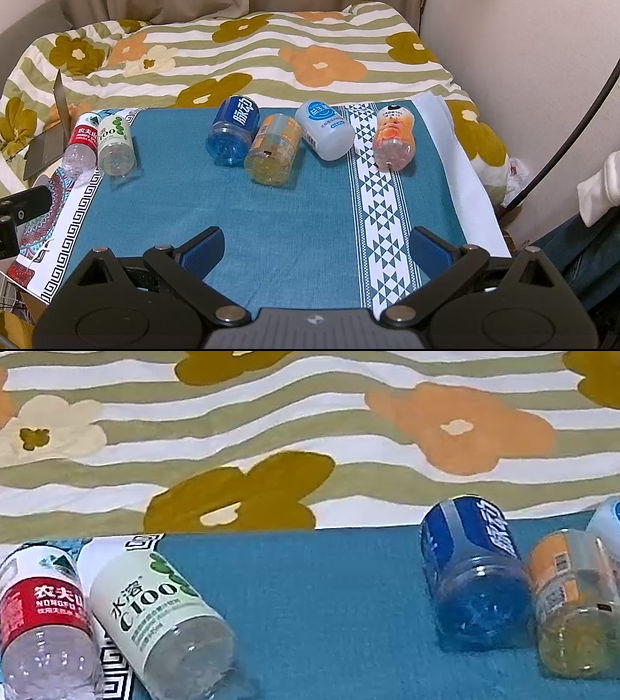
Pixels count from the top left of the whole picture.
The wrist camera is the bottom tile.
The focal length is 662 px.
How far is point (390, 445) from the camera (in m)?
0.869
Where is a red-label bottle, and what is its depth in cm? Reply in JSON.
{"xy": [44, 639], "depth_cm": 37.0}
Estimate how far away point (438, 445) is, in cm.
90.1
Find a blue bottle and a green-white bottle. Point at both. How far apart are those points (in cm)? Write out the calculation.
Blue bottle: at (473, 572), depth: about 37.8 cm
Green-white bottle: at (168, 639), depth: about 36.4 cm
Difference in the image plane: about 18.0 cm
Depth difference = 37.8 - 36.4 = 1.4 cm
Distance = sqrt(difference in the image plane^2 + depth difference^2) = sqrt(18.0^2 + 1.4^2) = 18.1 cm
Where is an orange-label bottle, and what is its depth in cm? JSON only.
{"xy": [575, 603], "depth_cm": 35.5}
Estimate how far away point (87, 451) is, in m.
1.029
